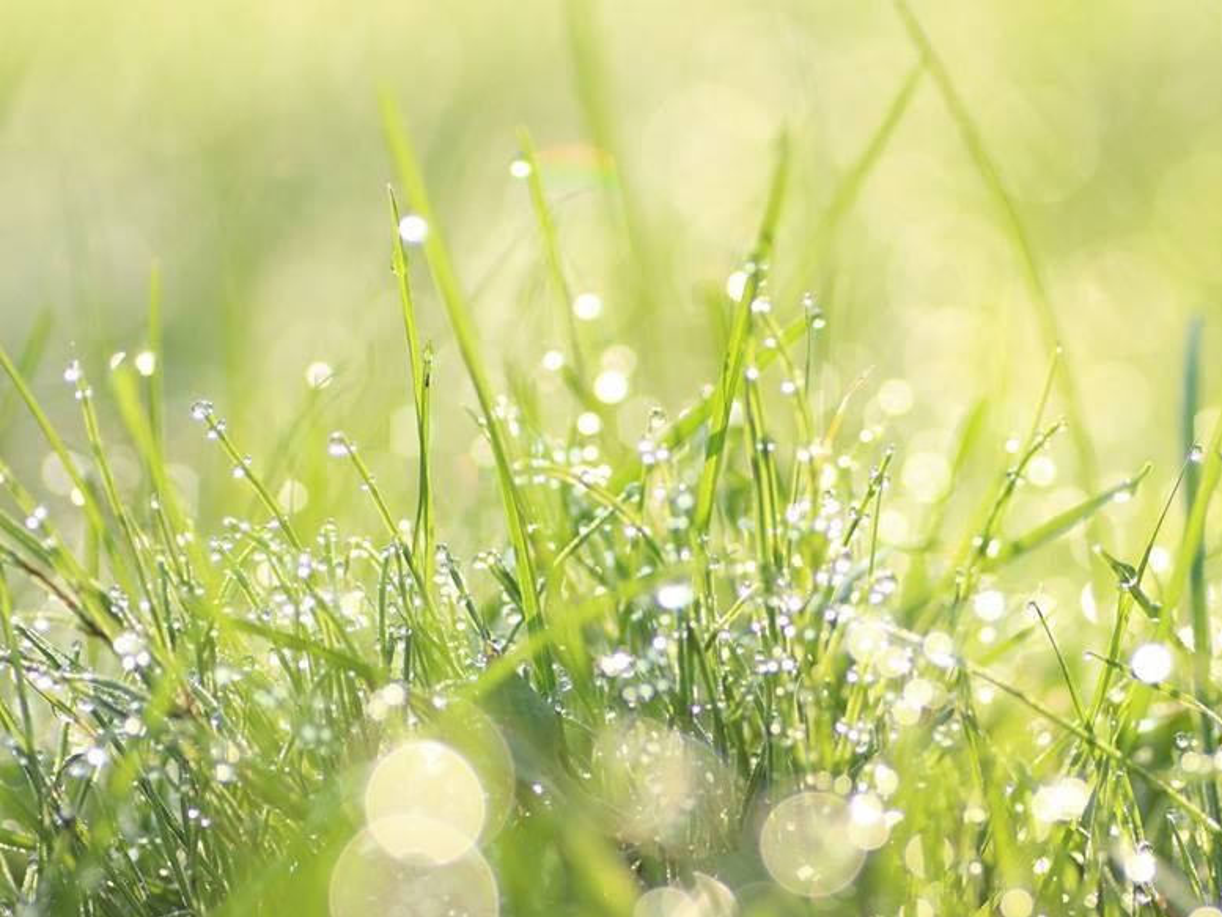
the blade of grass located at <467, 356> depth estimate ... 26.0 centimetres.
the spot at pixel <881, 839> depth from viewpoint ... 25.6 centimetres.
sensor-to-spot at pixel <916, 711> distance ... 26.7 centimetres.
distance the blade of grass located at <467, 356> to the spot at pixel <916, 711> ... 5.6 centimetres.
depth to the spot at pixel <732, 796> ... 26.8 centimetres.
